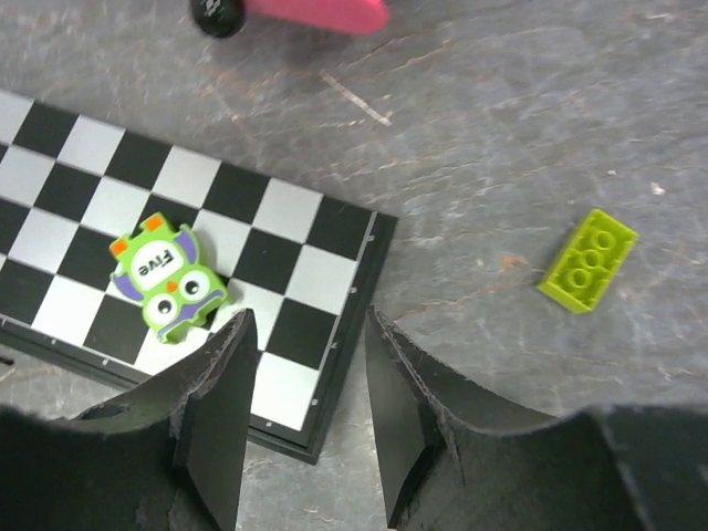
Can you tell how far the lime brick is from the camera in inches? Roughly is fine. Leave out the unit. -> 12
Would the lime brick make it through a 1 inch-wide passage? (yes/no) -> no
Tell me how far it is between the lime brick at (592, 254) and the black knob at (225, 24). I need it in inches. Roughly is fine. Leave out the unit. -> 11
